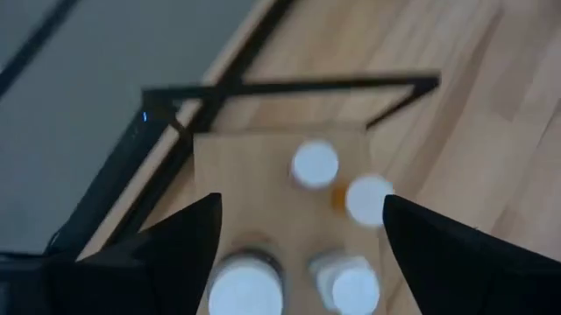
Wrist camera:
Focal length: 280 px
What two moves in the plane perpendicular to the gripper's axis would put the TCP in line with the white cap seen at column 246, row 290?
Left 3.4 cm, down 9.2 cm

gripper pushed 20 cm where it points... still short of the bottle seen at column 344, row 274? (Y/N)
N

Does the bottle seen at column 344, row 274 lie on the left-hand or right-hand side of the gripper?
Right

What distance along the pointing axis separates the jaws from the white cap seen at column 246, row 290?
5.2 cm

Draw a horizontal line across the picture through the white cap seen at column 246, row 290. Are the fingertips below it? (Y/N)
N

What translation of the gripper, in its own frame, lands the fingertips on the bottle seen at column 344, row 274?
Right 3.9 cm, down 10.8 cm, forward 8.5 cm

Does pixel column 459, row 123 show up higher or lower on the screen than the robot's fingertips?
Higher

